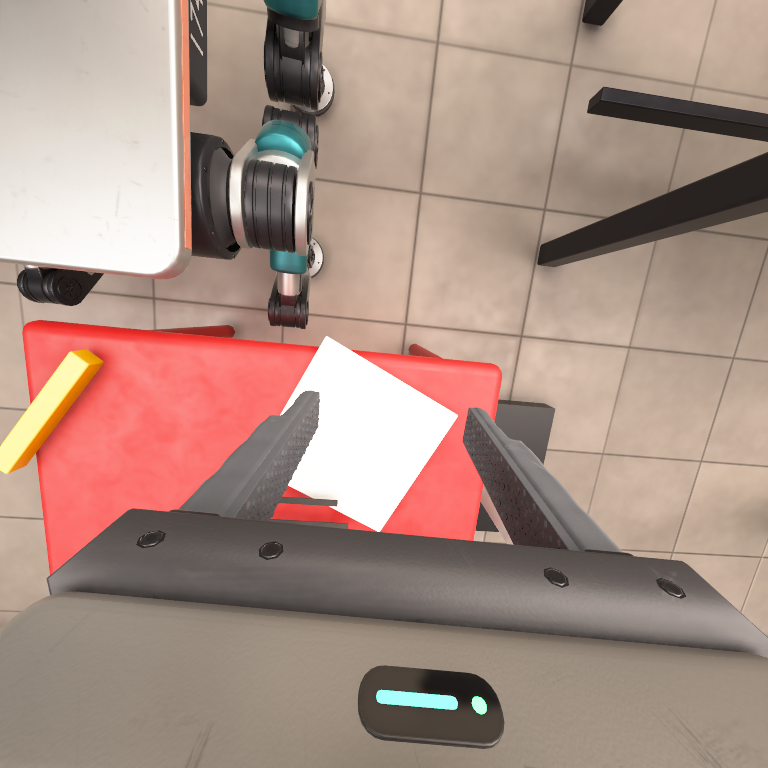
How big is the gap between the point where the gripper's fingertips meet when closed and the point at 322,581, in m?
0.148

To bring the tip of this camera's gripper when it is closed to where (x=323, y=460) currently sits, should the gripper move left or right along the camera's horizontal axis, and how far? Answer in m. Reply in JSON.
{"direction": "left", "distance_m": 0.077}

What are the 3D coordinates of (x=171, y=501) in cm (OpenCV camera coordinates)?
(-25.6, 14.1, 39.3)

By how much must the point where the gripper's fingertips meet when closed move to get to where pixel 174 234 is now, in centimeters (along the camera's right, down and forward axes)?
(-19.1, -15.3, 8.2)

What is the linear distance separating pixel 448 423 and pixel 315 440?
15.8 centimetres

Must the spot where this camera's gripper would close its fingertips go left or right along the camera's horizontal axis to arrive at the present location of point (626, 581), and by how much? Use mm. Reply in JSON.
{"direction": "right", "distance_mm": 45}

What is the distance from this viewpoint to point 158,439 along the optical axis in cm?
37.7

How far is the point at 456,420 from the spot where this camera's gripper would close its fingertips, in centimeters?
20.4

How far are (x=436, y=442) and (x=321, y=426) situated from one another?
0.138 meters

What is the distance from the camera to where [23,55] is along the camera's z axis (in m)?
0.257

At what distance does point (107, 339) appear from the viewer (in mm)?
352

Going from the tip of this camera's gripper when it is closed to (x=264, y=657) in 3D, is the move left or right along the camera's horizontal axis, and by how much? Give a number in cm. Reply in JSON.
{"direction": "left", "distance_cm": 2.2}

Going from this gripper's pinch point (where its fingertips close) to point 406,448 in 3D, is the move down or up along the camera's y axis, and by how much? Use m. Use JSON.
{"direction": "down", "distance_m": 0.056}

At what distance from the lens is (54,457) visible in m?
0.374

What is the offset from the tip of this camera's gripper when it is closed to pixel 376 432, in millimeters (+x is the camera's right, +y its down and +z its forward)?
(-14, 36, 179)

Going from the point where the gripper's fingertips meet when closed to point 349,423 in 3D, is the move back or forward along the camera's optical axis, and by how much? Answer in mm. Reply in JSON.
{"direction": "forward", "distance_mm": 175}

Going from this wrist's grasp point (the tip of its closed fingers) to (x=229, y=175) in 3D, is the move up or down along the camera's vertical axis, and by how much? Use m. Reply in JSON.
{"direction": "up", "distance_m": 0.237}

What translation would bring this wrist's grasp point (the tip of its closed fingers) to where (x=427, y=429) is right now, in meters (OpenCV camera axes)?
(0.046, 0.033, 0.182)

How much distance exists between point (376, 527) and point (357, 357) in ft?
0.709

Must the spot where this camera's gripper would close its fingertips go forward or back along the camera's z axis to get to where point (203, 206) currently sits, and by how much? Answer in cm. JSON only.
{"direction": "forward", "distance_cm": 11.9}
